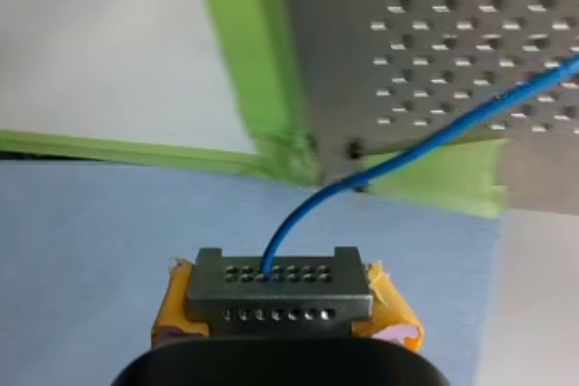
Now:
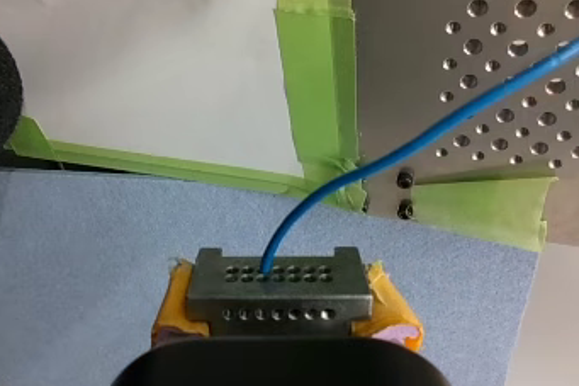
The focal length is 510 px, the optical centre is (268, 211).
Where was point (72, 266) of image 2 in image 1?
[34, 259]
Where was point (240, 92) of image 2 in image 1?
[179, 67]
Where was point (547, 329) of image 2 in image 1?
[513, 296]
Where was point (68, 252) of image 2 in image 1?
[28, 245]
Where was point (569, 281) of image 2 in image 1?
[530, 247]
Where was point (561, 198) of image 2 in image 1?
[510, 160]
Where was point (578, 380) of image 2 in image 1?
[548, 346]
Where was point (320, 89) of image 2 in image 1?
[258, 59]
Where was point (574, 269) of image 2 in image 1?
[534, 234]
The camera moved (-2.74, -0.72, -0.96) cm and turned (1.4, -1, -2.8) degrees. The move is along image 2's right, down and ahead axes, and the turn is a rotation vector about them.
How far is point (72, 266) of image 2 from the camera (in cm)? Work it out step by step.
In image 1: (34, 259)
Lens distortion: small
Without the rotation = (34, 259) rotated by (-1.4, 1, 2.8) degrees = (42, 260)
Shift in x = 42 - 72 = -30 px
Pixels from centre = 42 - 268 = -226 px
Depth = (focal length * move right - pixels from centre * move ahead) / shift = (510 * (-2.74) - (-226) * (-0.96)) / (-30) = (-1397.4 - 216.96) / (-30) = -1614.36 / (-30) = 53.8 cm
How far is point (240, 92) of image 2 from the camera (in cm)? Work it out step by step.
In image 1: (179, 67)
Lens distortion: small
Without the rotation = (179, 67) rotated by (-1.4, 1, 2.8) degrees = (195, 77)
Shift in x = 195 - 240 = -45 px
Pixels from centre = 195 - 268 = -73 px
Depth = (focal length * move right - pixels from centre * move ahead) / shift = (510 * (-2.74) - (-73) * (-0.96)) / (-45) = (-1397.4 - 70.08) / (-45) = -1467.48 / (-45) = 32.6 cm
